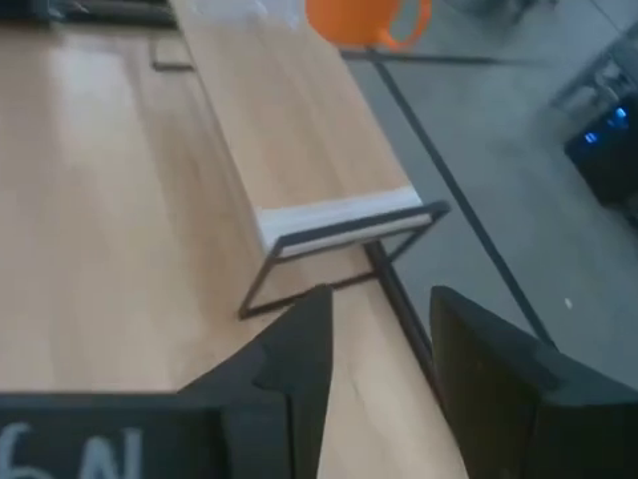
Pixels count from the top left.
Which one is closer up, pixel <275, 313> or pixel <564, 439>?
Pixel <564, 439>, by the look of it.
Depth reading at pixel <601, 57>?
I'd estimate 270 cm.
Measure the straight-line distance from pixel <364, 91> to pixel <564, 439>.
224 cm or so.
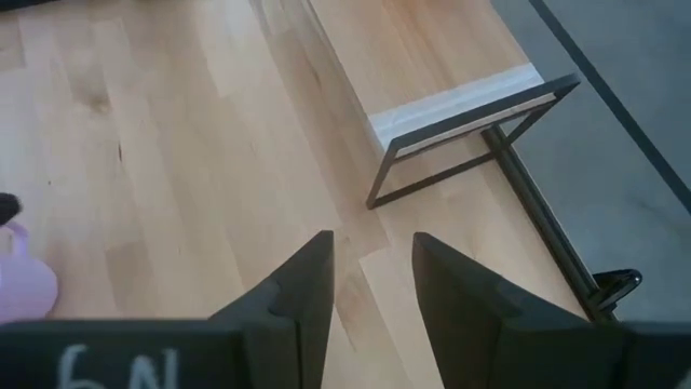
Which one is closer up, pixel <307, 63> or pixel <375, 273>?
Pixel <375, 273>, by the look of it.
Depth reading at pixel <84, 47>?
I'd estimate 50 cm.
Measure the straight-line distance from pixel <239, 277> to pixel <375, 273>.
16 cm or so.
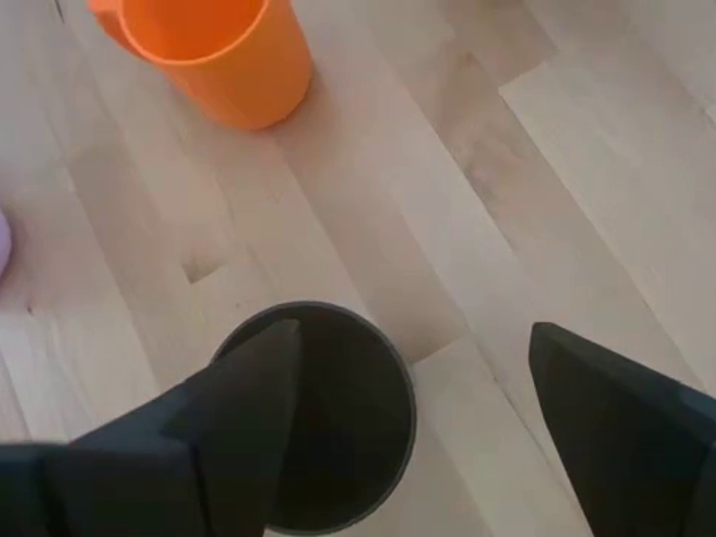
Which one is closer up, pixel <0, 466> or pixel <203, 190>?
Pixel <0, 466>, by the look of it.
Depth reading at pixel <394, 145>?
I'd estimate 31 cm.
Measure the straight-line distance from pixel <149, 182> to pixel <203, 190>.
4 cm or so.
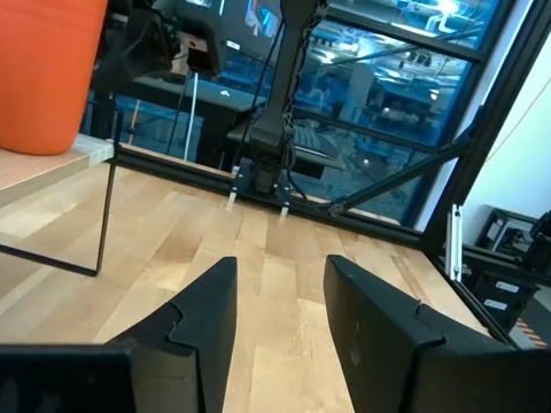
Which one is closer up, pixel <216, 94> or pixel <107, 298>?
Pixel <107, 298>, by the look of it.
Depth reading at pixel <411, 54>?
I'd estimate 369 cm.
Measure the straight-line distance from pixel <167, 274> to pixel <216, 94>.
83 cm or so.
